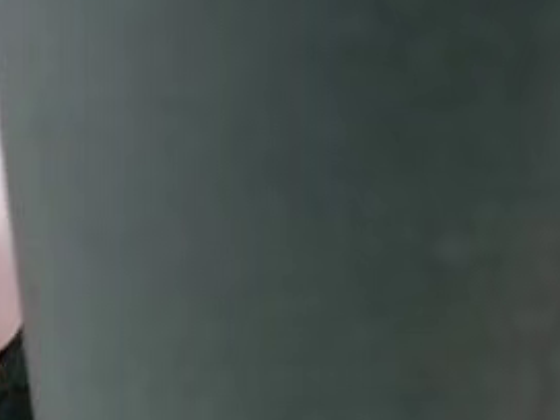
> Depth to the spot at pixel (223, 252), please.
0.048 m
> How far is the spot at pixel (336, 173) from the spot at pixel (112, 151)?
0.013 m
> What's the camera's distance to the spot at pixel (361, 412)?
0.051 m
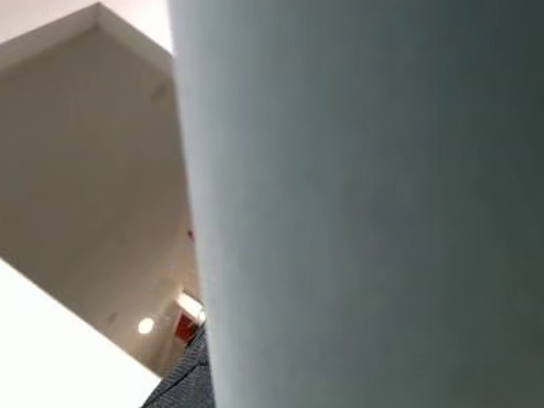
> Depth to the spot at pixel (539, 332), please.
0.043 m
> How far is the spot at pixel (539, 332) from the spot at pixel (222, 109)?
0.032 m
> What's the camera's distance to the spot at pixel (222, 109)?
0.048 m
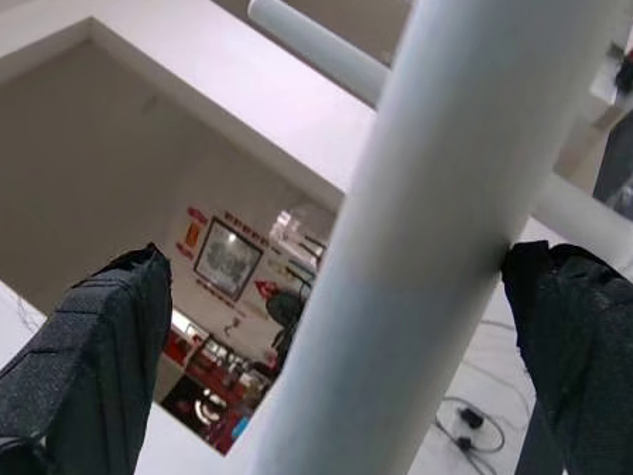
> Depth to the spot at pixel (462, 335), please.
0.103 m
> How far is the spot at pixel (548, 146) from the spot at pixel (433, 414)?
0.053 m
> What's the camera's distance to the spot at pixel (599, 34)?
0.082 m
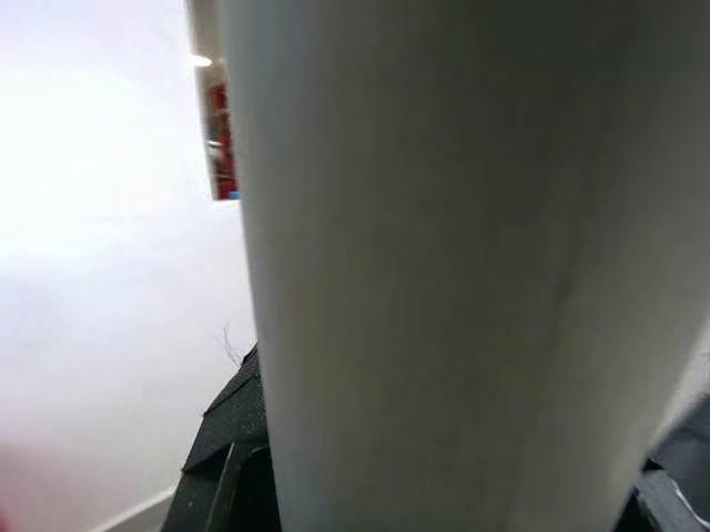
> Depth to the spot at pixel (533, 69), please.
0.040 m
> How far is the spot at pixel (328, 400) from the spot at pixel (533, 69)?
0.042 m
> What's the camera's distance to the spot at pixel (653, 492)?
0.063 m
